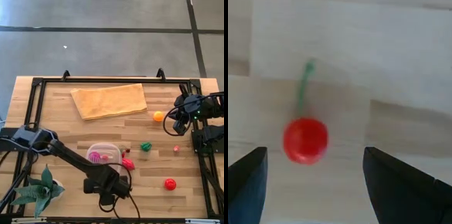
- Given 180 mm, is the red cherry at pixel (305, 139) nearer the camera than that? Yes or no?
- Yes.
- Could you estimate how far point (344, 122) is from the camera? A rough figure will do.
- 134 mm.
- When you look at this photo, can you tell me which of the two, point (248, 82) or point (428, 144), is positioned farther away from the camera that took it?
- Point (428, 144).
